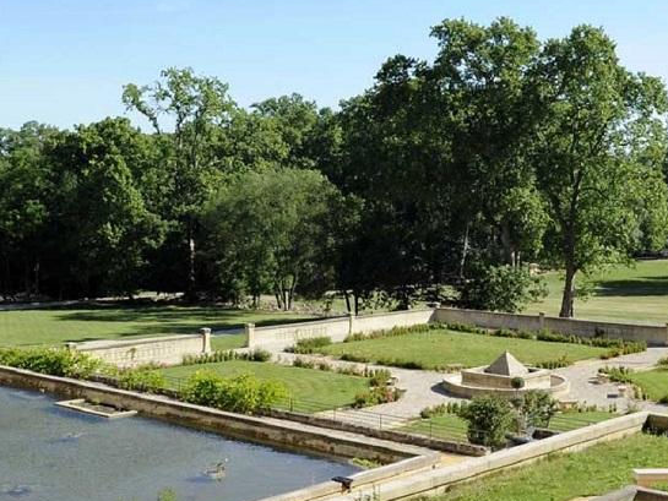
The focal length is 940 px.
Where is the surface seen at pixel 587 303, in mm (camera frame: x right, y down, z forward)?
(14194, 2949, 52173)

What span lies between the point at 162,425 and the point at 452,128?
79.8ft

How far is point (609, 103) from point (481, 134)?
592 centimetres

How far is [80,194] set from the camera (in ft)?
182

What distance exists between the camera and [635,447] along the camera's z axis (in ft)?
61.2

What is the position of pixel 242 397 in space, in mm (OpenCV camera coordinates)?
(-2221, 3592, 23063)

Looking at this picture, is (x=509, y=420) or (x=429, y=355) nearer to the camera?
(x=509, y=420)

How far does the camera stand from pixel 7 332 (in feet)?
130

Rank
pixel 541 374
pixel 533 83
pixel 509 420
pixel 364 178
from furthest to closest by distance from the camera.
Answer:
1. pixel 364 178
2. pixel 533 83
3. pixel 541 374
4. pixel 509 420

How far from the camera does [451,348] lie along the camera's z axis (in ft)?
112

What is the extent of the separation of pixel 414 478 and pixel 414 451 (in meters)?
3.39

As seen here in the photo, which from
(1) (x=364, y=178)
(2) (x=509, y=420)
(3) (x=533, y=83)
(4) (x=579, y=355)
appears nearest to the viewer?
(2) (x=509, y=420)

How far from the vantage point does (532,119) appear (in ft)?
133

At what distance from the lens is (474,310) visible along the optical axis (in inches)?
1614

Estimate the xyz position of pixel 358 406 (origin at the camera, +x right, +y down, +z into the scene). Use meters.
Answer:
(0.66, 4.07, 24.60)

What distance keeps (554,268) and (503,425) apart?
27.1 metres

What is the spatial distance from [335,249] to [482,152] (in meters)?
8.50

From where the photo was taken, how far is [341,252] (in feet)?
151

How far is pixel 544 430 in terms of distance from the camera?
790 inches

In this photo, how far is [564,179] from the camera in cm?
4097

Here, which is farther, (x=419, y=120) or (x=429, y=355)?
(x=419, y=120)

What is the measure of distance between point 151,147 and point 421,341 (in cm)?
2576
